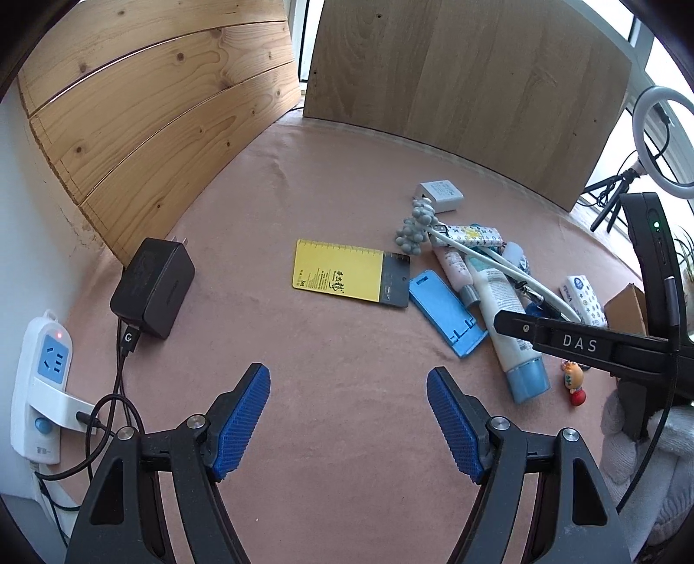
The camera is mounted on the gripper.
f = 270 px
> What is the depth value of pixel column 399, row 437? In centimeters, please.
16.1
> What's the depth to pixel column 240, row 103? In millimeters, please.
279
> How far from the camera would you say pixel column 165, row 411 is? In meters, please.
0.146
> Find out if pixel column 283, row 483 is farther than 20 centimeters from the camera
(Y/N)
N
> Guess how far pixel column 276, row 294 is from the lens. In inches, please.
8.2
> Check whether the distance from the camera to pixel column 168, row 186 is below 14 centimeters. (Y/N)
N
